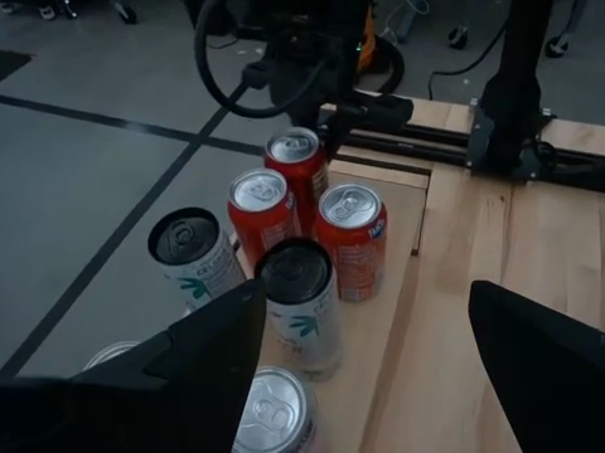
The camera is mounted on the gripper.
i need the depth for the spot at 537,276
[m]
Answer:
0.57 m
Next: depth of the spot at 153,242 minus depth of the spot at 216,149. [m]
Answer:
-1.86 m
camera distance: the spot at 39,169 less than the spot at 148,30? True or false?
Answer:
true
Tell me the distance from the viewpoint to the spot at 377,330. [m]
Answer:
0.40 m
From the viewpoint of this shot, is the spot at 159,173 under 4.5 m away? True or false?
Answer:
true
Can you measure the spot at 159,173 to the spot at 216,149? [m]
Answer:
0.31 m
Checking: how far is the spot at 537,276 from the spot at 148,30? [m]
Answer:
3.34 m
